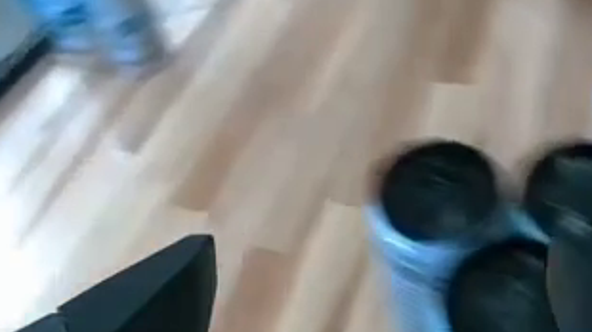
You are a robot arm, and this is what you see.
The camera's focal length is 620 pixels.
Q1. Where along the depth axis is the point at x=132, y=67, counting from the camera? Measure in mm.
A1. The camera is 613mm from the point at x=132, y=67.

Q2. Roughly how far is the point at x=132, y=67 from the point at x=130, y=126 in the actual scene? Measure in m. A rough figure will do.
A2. About 0.08m.

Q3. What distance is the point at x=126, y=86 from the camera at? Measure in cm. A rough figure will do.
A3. It's 60cm away.

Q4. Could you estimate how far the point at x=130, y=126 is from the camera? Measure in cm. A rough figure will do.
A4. 56cm.

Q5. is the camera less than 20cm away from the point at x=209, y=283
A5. yes

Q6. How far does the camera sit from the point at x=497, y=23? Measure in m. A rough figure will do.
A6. 0.56m, roughly.

